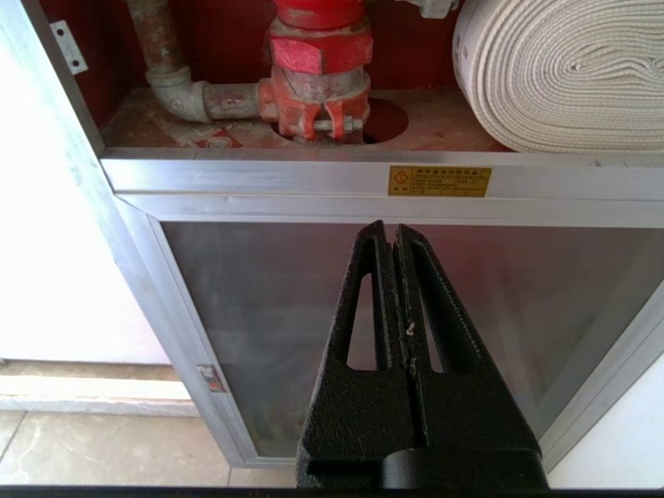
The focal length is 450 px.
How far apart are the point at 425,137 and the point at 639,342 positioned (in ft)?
1.40

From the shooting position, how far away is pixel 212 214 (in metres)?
0.46

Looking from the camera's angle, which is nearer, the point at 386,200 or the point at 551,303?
the point at 386,200

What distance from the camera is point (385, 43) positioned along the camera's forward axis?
485 millimetres

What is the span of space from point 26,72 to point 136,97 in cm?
16.3

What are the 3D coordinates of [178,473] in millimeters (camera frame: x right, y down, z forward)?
(-383, 560, 1136)

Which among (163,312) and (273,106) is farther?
(163,312)

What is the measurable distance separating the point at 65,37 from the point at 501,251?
0.44 metres

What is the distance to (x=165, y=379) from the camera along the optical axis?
3.669 ft

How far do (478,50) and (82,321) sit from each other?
0.97 metres

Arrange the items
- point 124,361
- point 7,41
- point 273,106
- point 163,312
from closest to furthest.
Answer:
point 7,41 → point 273,106 → point 163,312 → point 124,361

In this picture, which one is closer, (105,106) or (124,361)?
(105,106)

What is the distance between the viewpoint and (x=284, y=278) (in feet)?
1.72

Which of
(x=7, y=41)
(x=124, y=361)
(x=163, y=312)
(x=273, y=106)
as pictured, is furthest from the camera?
(x=124, y=361)

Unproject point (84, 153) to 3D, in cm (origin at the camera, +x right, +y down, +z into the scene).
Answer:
(-22.3, -8.6, 41.4)

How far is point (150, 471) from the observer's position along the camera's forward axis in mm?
1140

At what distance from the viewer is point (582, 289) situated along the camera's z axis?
51.3 cm

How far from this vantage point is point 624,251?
1.528 ft

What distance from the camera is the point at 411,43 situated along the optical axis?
0.48 m

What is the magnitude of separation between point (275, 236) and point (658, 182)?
1.216 feet

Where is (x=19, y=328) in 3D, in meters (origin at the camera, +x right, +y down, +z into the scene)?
(-0.699, 0.179, 1.036)

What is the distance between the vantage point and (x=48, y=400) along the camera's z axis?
119.9 centimetres

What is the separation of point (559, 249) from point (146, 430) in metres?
1.15
